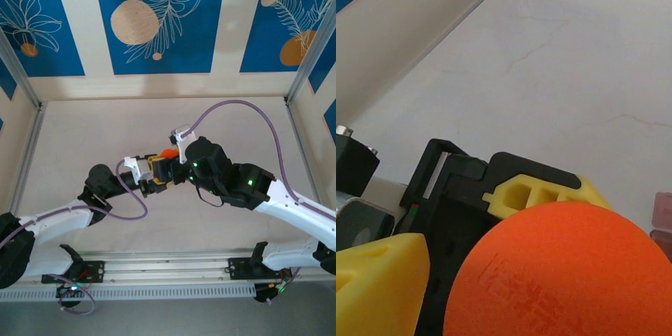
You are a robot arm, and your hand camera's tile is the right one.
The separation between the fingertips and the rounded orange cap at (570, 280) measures 23 millimetres.
